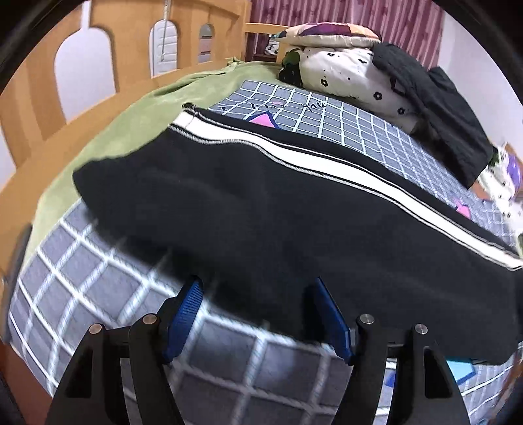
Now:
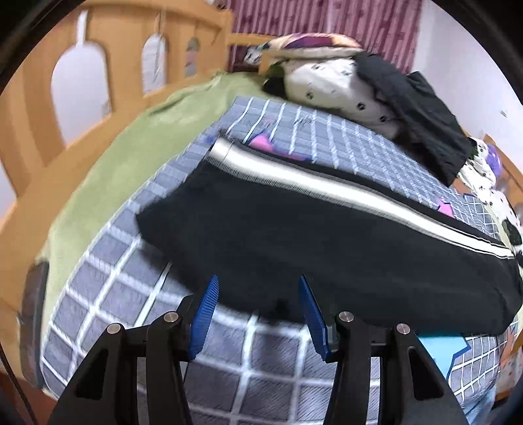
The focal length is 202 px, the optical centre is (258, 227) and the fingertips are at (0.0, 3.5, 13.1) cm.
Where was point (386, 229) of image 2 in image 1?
[395, 221]
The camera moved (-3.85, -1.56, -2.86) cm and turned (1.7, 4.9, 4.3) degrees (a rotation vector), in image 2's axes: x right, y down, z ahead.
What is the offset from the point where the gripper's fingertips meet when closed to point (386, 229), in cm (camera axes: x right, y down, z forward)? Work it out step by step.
Same point in image 1: (395, 221)
Lens distortion: too large to triangulate
Estimated depth: about 22.6 cm
Right of the camera: about 16.8 cm
Down from the camera: about 0.3 cm
Offset = (right, down, depth) - fingertips = (16.8, 0.3, 22.6) - (0.0, 3.5, 13.1) = (16.8, -3.2, 9.5) cm
Between the fingers? no
